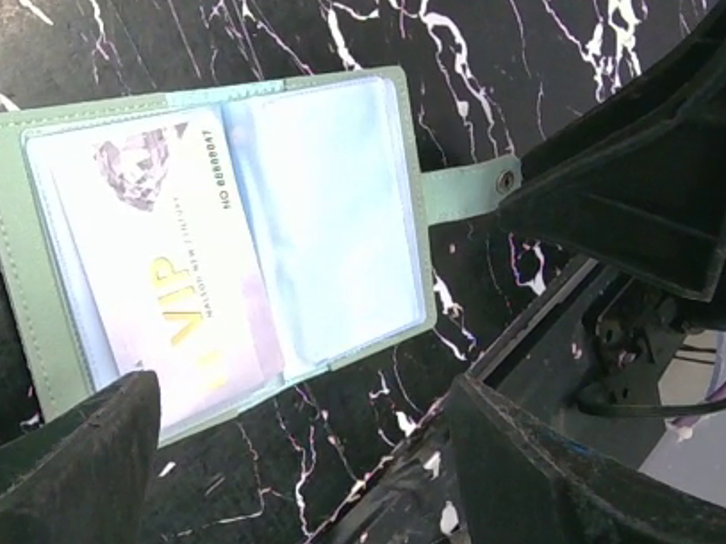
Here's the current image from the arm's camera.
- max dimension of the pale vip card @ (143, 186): 9 cm.
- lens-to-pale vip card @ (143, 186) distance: 20 cm.
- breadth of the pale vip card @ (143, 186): 5 cm.
